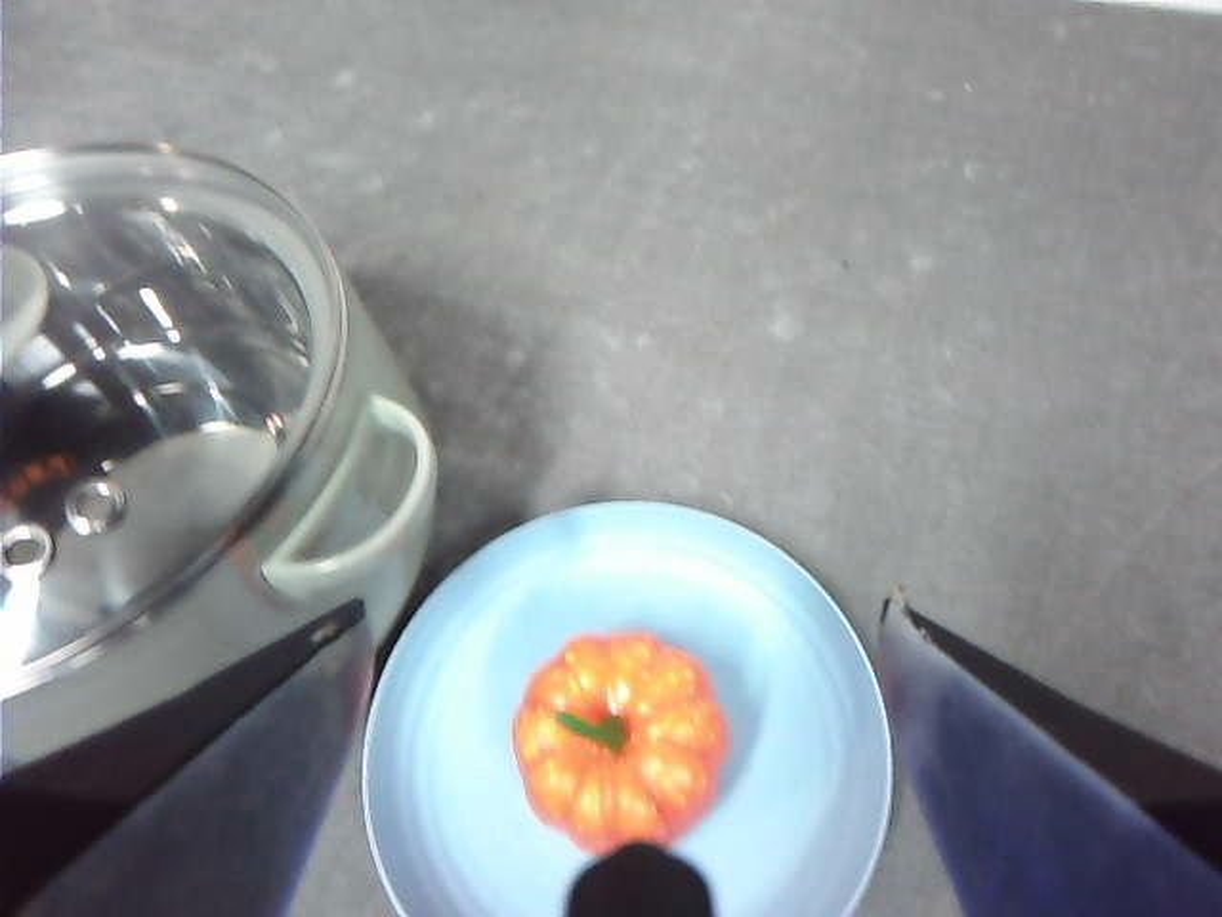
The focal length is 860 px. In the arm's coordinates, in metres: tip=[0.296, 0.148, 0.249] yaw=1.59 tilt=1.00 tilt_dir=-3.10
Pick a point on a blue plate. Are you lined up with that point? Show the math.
Blue plate: pixel (787, 841)
Going straight down, the gripper lands at: (645, 891)
Error right in the image ≈ 0.053 m
Error up in the image ≈ 0.016 m
Image right, in the arm's axes = (cos(yaw), sin(yaw)) = (cos(1.59), sin(1.59)) = (-0.019, 1.000)
Image up, in the arm's axes = (-sin(yaw), cos(yaw)) = (-1.000, -0.019)
Move = error right × image right + error up × image up = 0.053 × (-0.019, 1.000) + 0.016 × (-1.000, -0.019) = (-0.017, 0.053) m
Goal = tip + move = (0.296, 0.148) + (-0.017, 0.053) = (0.279, 0.201) m
Length of the move = √((-0.017)² + 0.053²) = 0.056 m
Lined up (within 0.02 m)? 0.056 ≥ 0.02, so no
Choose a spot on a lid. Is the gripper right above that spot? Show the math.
Lid: pixel (172, 333)
Going straight down, the gripper lands at: (645, 891)
Error right in the image ≈ -0.211 m
Error up in the image ≈ 0.217 m
Image right, in the arm's axes = (cos(yaw), sin(yaw)) = (cos(1.59), sin(1.59)) = (-0.019, 1.000)
Image up, in the arm's axes = (-sin(yaw), cos(yaw)) = (-1.000, -0.019)
Move = error right × image right + error up × image up = -0.211 × (-0.019, 1.000) + 0.217 × (-1.000, -0.019) = (-0.213, -0.215) m
Goal = tip + move = (0.296, 0.148) + (-0.213, -0.215) = (0.083, -0.067) m
Length of the move = √((-0.213)² + (-0.215)²) = 0.303 m
Lined up (within 0.02 m)? 0.303 ≥ 0.02, so no
